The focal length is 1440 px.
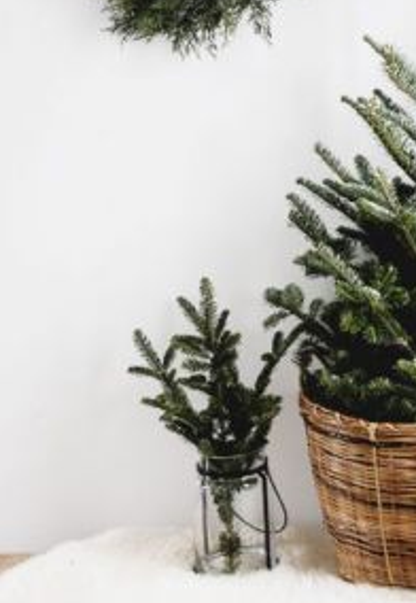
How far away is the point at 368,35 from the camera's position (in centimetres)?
274

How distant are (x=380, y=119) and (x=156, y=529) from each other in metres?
0.96

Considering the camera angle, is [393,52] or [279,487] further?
[279,487]

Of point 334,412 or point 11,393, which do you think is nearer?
point 334,412

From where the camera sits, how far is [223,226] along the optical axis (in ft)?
9.35

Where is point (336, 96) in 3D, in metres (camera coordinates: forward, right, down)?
(2.77, 0.25, -0.40)

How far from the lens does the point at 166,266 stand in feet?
9.45

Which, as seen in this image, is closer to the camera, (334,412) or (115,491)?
(334,412)

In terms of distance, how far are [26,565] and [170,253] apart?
0.65 meters

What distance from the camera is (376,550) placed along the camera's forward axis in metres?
2.52

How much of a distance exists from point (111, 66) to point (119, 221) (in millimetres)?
309

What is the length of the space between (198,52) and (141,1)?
0.16m

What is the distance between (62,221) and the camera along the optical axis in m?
2.88

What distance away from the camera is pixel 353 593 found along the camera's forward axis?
255 cm

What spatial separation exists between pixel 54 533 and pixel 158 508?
0.22 m

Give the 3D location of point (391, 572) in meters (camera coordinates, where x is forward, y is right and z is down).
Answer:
(2.53, 0.31, 0.46)

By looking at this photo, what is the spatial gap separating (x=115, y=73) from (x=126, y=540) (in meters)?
0.90

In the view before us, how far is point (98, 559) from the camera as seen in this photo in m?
2.75

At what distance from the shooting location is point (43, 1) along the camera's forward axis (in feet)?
9.15

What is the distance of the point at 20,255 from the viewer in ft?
9.53

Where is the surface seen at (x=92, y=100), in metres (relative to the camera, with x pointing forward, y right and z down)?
(2.82, -0.23, -0.39)
